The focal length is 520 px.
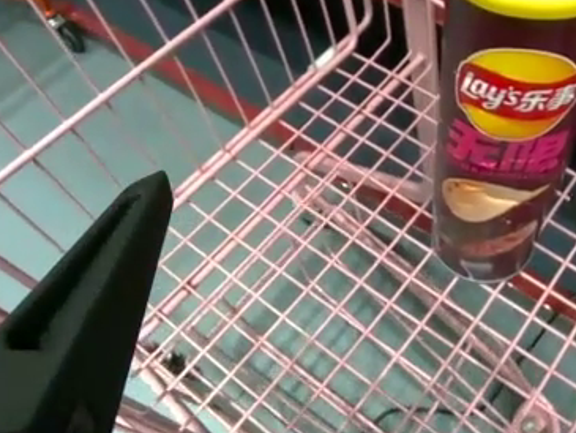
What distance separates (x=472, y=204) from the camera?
26.4 cm

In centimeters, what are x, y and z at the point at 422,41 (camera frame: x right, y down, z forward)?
(11.5, -14.9, 43.2)

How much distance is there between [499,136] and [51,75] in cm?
144.6

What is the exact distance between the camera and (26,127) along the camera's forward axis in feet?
4.662

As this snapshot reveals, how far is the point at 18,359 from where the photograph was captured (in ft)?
0.261

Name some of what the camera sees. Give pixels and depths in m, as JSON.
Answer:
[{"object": "chip can", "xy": [523, 97], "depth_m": 0.195}]

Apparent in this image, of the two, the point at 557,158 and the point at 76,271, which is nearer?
the point at 76,271

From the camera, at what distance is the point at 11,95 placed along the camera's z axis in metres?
1.483

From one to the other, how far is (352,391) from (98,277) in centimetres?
84.5

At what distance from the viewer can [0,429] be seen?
6.9cm

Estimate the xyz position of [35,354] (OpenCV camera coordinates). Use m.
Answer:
(-0.037, 0.021, 0.080)

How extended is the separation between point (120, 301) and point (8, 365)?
0.026m

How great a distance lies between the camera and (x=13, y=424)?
0.070m

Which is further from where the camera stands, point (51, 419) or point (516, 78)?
point (516, 78)

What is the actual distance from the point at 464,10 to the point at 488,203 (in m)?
0.111

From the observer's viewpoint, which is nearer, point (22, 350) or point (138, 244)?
point (22, 350)

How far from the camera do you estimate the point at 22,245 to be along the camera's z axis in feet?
3.975

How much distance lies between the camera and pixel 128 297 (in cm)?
10.6
